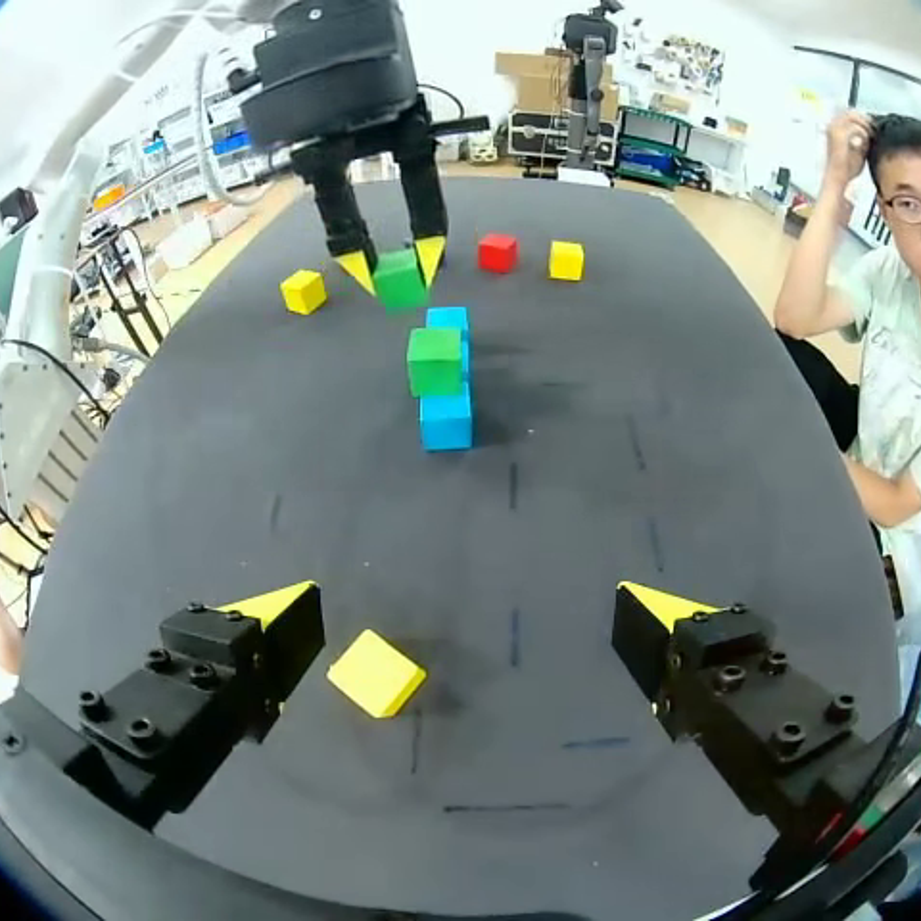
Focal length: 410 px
**Question:** Which is at less depth: the blue cube seen at (446,417) or the red cube seen at (497,248)? Answer in a sentence.
**Answer:** Depth-wise, of the blue cube seen at (446,417) and the red cube seen at (497,248), the nearer is the blue cube.

**Question:** how wide the green cube seen at (434,354) is? Answer in a sentence.
**Answer:** The width across the green cube seen at (434,354) works out to 30 mm.

**Question:** Length of the straight line joining the green cube seen at (434,354) and the yellow cube seen at (369,672)? Answer in a sentence.
**Answer:** From the green cube seen at (434,354) to the yellow cube seen at (369,672) it is 164 mm.

**Question:** the blue cube seen at (446,417), width
Answer in a sentence.
**Answer:** The real-world width of the blue cube seen at (446,417) is close to 29 mm.

**Question:** what is distance between the red cube seen at (497,248) and the blue cube seen at (446,417)
Answer in a sentence.
**Answer:** The Euclidean distance from the red cube seen at (497,248) to the blue cube seen at (446,417) measures 226 mm.

**Question:** Which is closer to the camera if you compare the yellow cube seen at (369,672) and the green cube seen at (434,354)? Answer in a sentence.
**Answer:** Looking at the yellow cube seen at (369,672) and the green cube seen at (434,354), what sits nearer the lens is the yellow cube.

